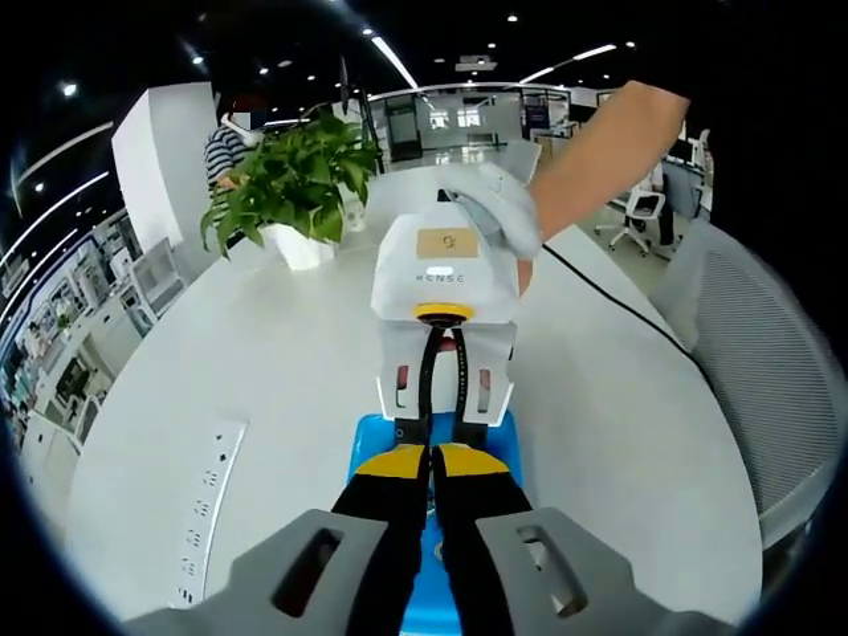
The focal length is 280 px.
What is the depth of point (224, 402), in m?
0.30
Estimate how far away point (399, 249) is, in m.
0.12
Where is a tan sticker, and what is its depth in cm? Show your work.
Position in the image: (437, 241)
Edge pixels: (418, 243), (477, 243)
Apparent span = 477 - 418 = 59 px
Actual span ≈ 2.5 cm
Distance = focal length * actual span / apparent span = 280 * 2.5 / 59 = 11.9 cm
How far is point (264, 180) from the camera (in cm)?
39.7
